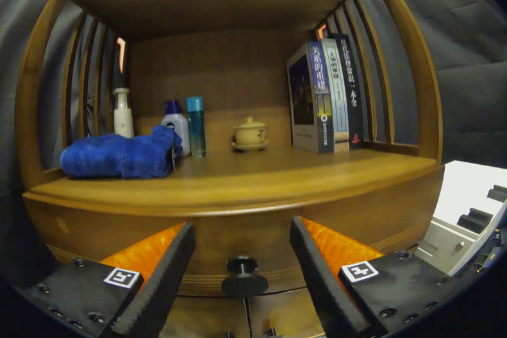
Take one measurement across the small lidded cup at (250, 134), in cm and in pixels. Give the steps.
Physical span ~ 6.7 cm
Edge pixels: (234, 134), (266, 134)
Span in the image = 266 - 234 = 32 px
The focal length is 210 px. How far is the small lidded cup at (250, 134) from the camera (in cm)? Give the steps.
Depth = focal length * physical span / span in the image = 210 * 6.7 / 32 = 44.0 cm
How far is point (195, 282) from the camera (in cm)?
15.0
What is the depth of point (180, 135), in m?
0.424
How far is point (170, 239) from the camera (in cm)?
11.5
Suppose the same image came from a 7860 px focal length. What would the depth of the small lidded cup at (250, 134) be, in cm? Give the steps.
Depth = focal length * physical span / span in the image = 7860 * 6.7 / 32 = 1645.7 cm
